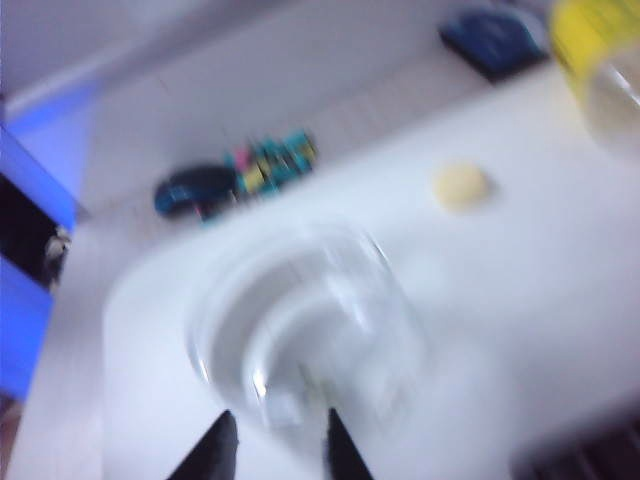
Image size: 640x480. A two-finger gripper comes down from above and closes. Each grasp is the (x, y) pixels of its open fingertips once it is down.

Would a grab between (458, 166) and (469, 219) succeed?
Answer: Yes

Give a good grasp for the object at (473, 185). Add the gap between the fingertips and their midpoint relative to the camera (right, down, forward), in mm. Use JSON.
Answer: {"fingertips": [[421, 201], [507, 181]], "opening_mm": 54, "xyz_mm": [89, -30, 296]}

